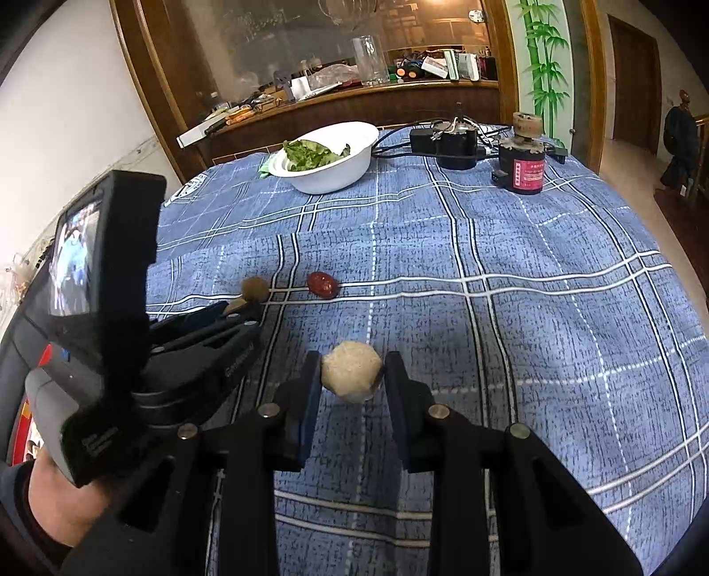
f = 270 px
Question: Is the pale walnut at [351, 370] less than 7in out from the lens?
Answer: Yes.

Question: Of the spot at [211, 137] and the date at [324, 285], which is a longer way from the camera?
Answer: The spot at [211, 137] is the farther one.

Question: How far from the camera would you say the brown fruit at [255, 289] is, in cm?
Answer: The brown fruit at [255, 289] sits about 21cm away.

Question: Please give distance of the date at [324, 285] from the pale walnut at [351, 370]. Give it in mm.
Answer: ~102mm

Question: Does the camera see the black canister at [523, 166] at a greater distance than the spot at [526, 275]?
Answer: Yes.

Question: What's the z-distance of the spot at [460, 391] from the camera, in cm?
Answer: About 13cm from the camera.

